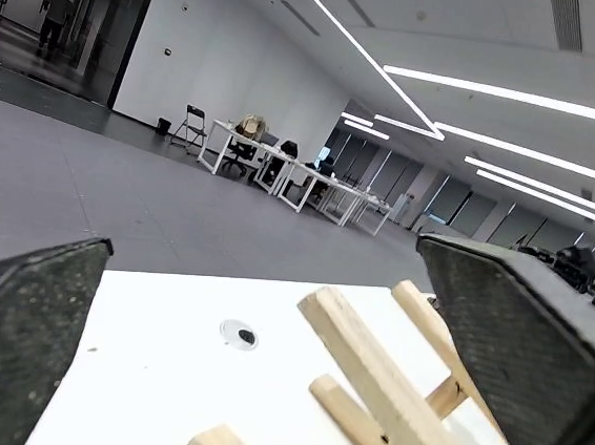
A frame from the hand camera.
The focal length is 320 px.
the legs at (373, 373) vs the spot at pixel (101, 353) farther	spot at pixel (101, 353)
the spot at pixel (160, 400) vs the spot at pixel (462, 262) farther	spot at pixel (160, 400)
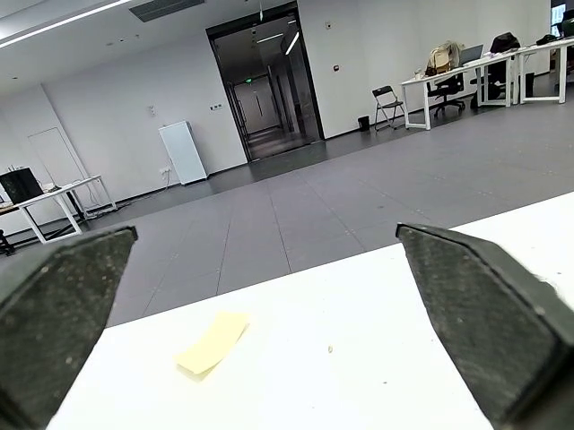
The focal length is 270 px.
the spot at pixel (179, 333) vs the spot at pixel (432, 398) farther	spot at pixel (179, 333)
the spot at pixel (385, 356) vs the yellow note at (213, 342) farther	yellow note at (213, 342)
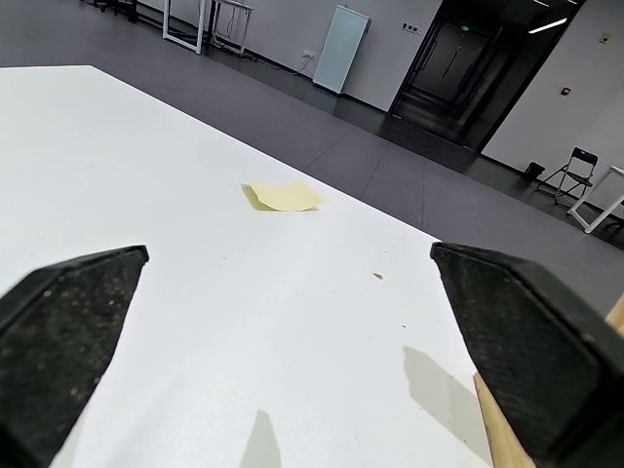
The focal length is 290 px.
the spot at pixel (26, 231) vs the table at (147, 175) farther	table at (147, 175)
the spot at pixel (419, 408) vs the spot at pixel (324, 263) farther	spot at pixel (324, 263)
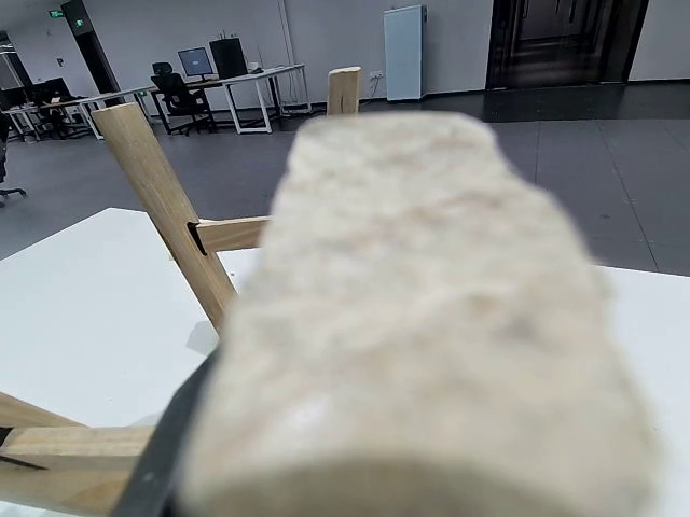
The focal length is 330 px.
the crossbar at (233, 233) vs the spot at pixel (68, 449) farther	crossbar at (233, 233)
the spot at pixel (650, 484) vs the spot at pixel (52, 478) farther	spot at pixel (650, 484)
